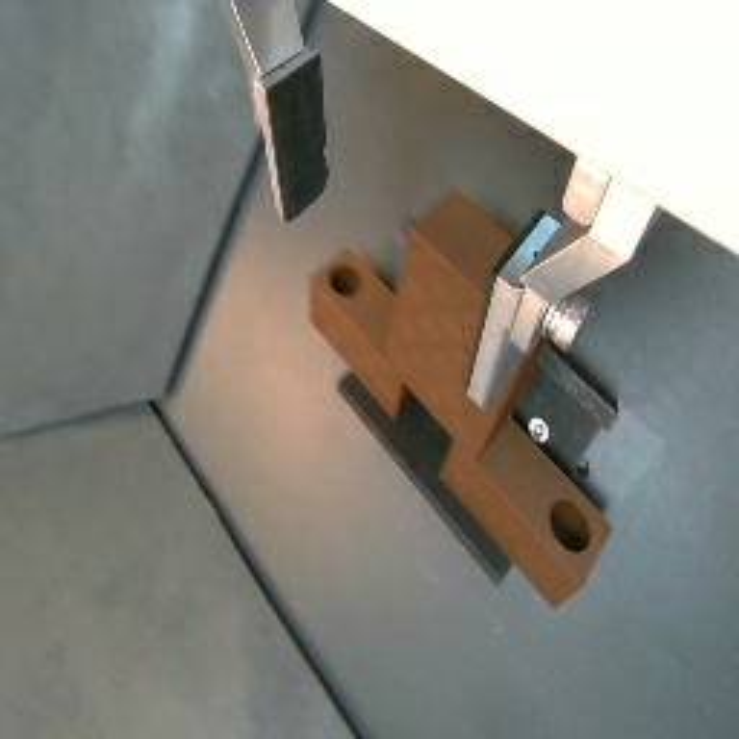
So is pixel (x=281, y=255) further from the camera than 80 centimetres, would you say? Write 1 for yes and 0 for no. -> 0
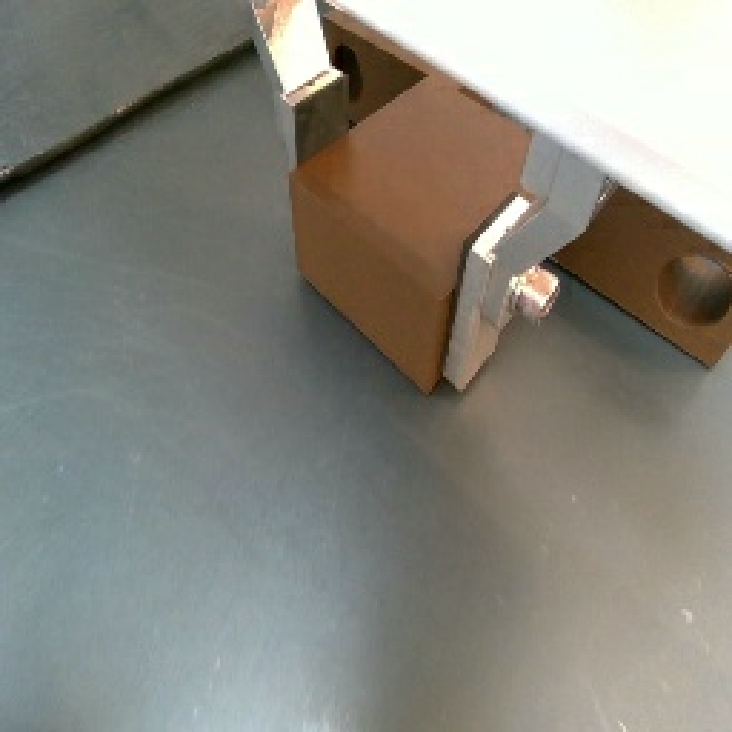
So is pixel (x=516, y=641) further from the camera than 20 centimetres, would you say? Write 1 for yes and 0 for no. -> 0
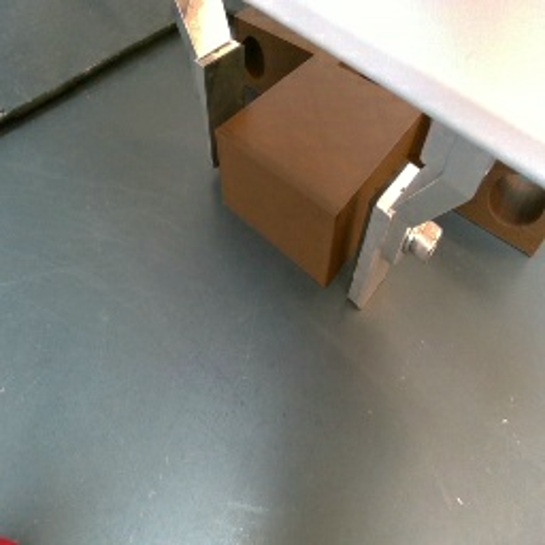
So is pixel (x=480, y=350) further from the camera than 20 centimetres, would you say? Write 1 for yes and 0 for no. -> 0
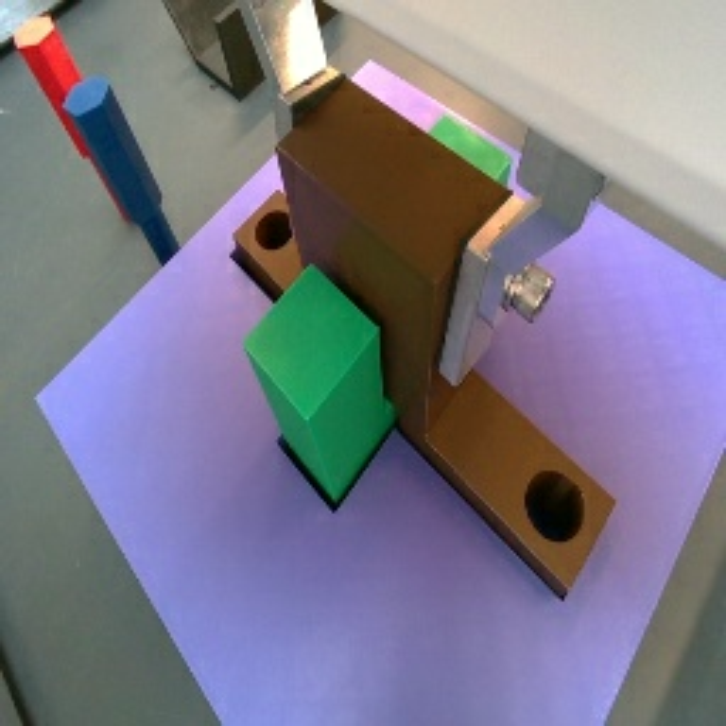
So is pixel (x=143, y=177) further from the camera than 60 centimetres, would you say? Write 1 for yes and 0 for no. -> 0
